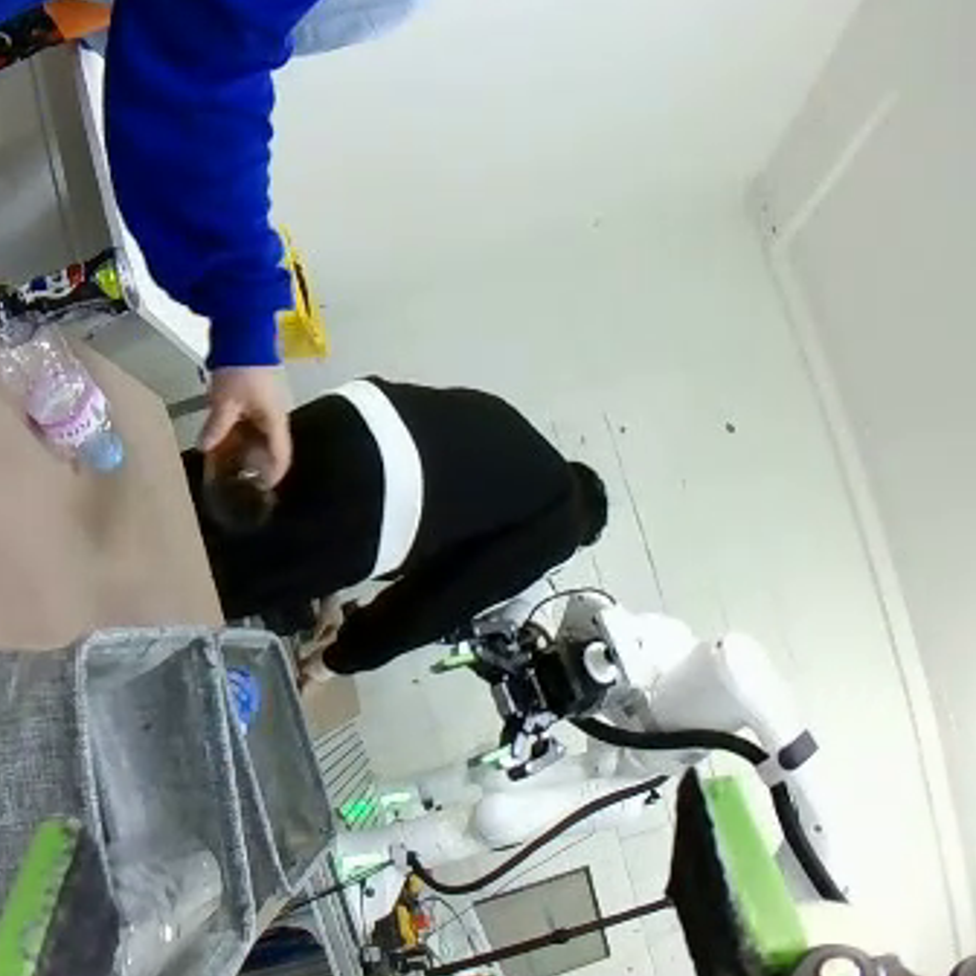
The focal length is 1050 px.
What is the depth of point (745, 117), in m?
2.869
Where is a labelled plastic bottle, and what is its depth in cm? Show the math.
Position in the image: (62, 402)
Opposite edges: (27, 420), (94, 379)
Size in pixels = √((94 − 27)² + (420 − 379)²) = 79 px
Actual size ≈ 6.1 cm
Depth = focal length × actual size / size in pixels = 1050 × 6.1 / 79 = 81.1 cm
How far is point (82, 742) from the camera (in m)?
0.431
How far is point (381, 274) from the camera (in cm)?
366.9
